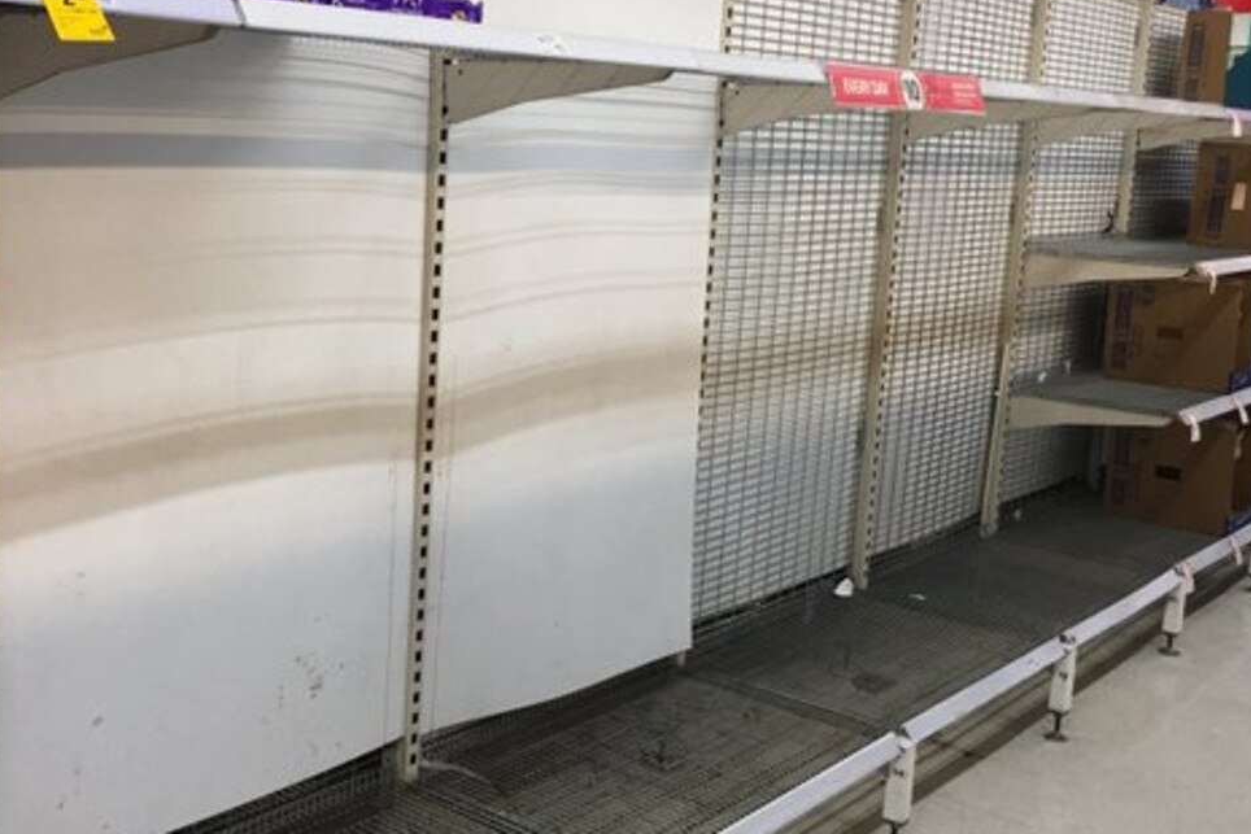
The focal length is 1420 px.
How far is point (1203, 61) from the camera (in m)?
4.918
